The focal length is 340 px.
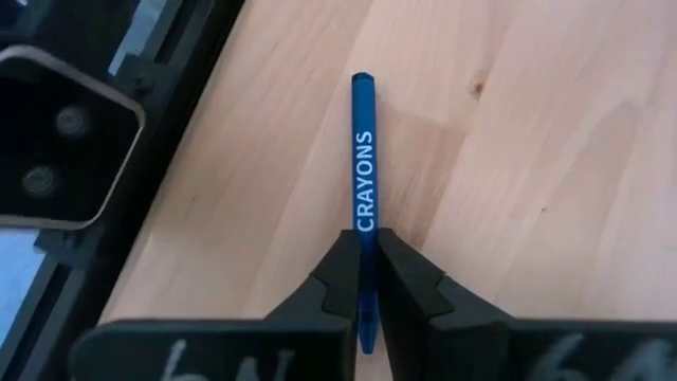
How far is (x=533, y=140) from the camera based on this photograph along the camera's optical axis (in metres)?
0.102

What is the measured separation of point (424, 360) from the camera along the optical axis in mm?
63

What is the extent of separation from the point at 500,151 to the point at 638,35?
54 mm

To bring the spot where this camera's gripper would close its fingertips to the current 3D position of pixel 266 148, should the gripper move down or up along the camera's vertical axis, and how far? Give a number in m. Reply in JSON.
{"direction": "up", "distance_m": 0.031}

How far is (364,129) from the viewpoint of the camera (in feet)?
0.330

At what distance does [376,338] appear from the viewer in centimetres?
9.5

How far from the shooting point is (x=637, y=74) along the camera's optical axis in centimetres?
10.0

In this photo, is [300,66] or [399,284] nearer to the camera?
[399,284]

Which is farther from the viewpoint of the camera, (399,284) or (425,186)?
(425,186)

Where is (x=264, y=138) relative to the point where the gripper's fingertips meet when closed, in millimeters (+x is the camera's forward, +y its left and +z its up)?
(2, 34, 35)

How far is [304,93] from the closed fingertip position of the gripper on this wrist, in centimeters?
5.3

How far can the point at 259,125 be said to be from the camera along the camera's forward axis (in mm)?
112

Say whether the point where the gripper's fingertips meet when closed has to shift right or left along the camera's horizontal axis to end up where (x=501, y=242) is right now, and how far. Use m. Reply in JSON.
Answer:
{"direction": "right", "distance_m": 0.037}

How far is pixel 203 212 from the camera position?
0.112 m

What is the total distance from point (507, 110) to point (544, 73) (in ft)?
0.053

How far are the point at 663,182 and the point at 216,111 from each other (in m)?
0.136

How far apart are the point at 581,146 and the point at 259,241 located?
0.100 metres

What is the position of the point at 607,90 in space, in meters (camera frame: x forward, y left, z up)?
(0.101, -0.080, 0.029)

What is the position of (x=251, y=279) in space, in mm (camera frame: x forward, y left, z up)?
(107, 27, -28)

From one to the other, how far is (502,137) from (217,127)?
91 mm

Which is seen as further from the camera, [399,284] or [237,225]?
[237,225]

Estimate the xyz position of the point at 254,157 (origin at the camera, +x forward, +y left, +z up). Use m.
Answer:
(0.111, 0.027, 0.010)

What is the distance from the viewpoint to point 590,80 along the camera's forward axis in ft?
0.335

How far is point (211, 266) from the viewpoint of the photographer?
11.0 cm

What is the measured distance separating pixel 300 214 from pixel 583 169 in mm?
84
